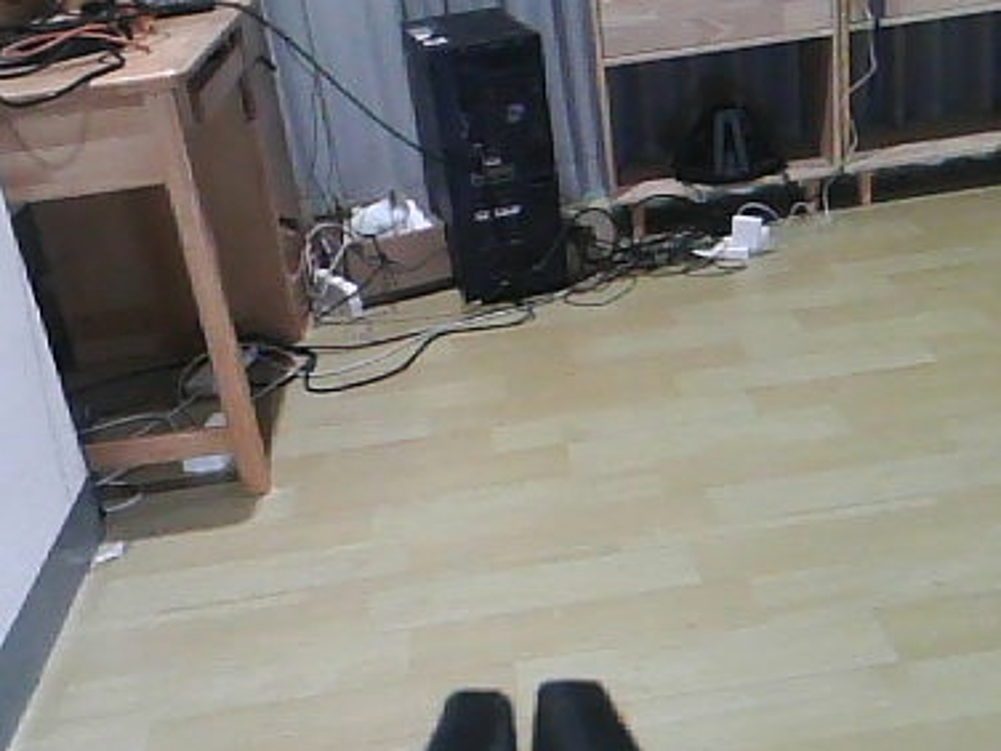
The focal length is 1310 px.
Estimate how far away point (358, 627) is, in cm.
170.0
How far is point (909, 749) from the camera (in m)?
1.348
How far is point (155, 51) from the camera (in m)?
1.959
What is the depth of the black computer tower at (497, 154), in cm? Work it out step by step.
Actual span ≈ 27.1 cm
Opposite edges: (425, 165), (551, 146)
Span in pixels = √((551 - 425)² + (165 - 146)²) = 127 px
Distance from the camera = focal length × actual span / span in pixels = 1310 × 27.1 / 127 = 279.5 cm
